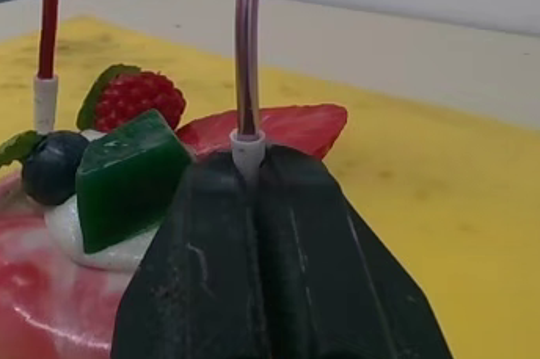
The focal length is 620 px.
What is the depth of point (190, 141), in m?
0.128
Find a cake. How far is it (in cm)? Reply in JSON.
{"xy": [36, 257], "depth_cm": 11.3}
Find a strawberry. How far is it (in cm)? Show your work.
Position in the image: (124, 93)
Endpoints: (87, 97), (184, 97)
Span in the image = 184 - 87 = 97 px
Actual span: about 2.2 cm
Depth = focal length * actual span / span in the image = 620 * 2.2 / 97 = 14.1 cm
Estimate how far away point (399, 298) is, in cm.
6.4
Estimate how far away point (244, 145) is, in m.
0.096
